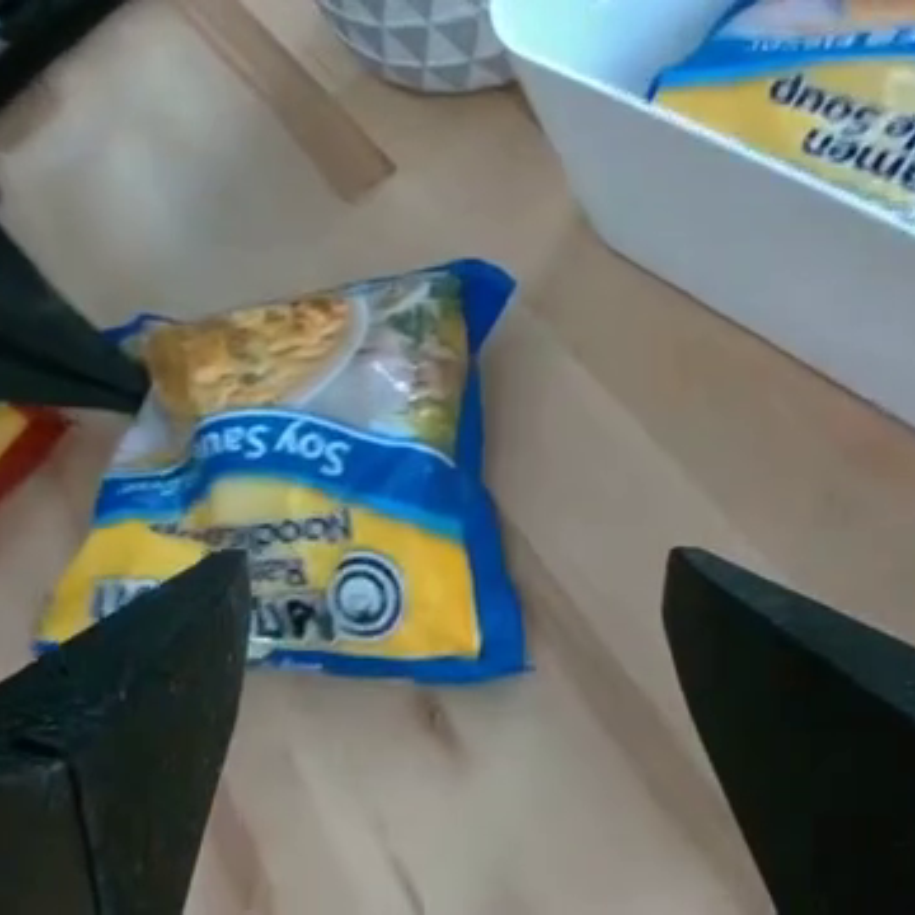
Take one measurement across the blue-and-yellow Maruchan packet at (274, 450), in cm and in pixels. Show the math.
Real size ≈ 10.1 cm
Edge pixels: (270, 304), (282, 665)
Size in the image = √((282 - 270)² + (665 - 304)²) = 361 px
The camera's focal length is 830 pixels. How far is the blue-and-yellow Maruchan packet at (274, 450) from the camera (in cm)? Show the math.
Depth = focal length · real size / size in the image = 830 · 10.1 / 361 = 23.2 cm
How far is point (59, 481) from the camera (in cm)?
30.1
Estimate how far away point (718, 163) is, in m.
0.163
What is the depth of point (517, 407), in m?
0.244
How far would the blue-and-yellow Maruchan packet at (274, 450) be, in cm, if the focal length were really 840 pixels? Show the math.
Depth = focal length · real size / size in the image = 840 · 10.1 / 361 = 23.5 cm
